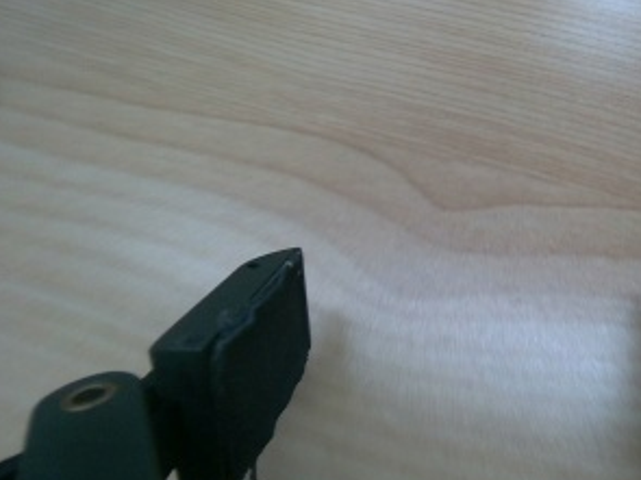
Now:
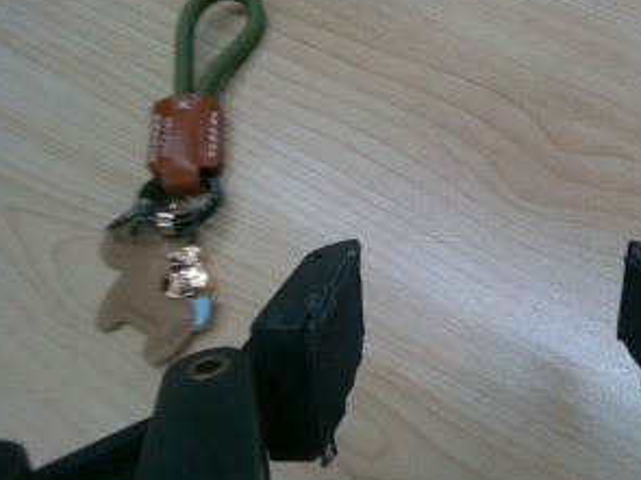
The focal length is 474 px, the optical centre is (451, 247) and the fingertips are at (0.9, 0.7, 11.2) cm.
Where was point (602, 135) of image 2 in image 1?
[496, 176]
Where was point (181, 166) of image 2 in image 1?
out of view
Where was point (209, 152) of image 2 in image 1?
out of view
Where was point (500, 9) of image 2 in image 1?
[329, 28]
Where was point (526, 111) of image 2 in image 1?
[384, 161]
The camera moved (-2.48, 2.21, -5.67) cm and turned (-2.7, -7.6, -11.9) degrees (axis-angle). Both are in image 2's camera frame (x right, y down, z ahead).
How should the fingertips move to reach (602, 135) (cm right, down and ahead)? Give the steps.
Same point in image 1: (496, 176)
Lens distortion: small
Corrected for the turn = (496, 176) rotated by (2.7, 7.6, 11.9) degrees = (577, 169)
Disparity in y = 169 - 135 = 34 px
Pixels from centre = 169 - 247 = -78 px
Depth = (focal length * move down - pixels from centre * move ahead) / disparity = (474 * 2.21 - (-78) * (-5.67)) / 34 = (1047.54 - 442.26) / 34 = 605.28 / 34 = 17.8 cm
Right of the camera = (x - centre x) * depth / focal length = (602 - 451) * 17.8 / 474 = 5.7 cm
Down from the camera = (y - centre y) * depth / focal length = (135 - 247) * 17.8 / 474 = -4.2 cm
From the fingertips = (right, down, depth) - fingertips = (5.7, -4.2, 17.8) - (0.9, 0.7, 11.2) = (4.8, -4.9, 6.6) cm
Between the fingers? no
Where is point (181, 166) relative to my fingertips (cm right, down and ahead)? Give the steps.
Same point in image 1: out of view, so can't triangulate
Depth: about 17.0 cm
Right of the camera = (x - centre x) * depth / focal length = (181 - 451) * 17.0 / 474 = -9.7 cm
Down from the camera = (y - centre y) * depth / focal length = (166 - 247) * 17.0 / 474 = -2.9 cm
From the fingertips = (right, down, depth) - fingertips = (-9.7, -2.9, 17.0) - (0.9, 0.7, 11.2) = (-10.6, -3.6, 5.8) cm
Between the fingers? no
